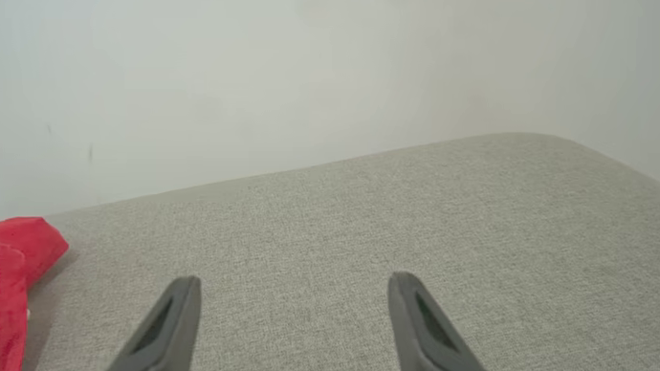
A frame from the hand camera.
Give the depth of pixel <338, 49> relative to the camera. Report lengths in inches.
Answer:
Around 22.2 in
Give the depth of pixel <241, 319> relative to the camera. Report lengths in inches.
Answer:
Around 9.2 in
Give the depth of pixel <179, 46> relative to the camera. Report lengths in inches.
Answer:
Around 20.9 in
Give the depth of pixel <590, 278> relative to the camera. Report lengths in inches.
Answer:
Around 9.9 in
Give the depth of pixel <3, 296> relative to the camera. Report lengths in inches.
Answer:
Around 8.3 in
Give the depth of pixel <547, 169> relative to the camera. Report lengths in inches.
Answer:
Around 15.4 in
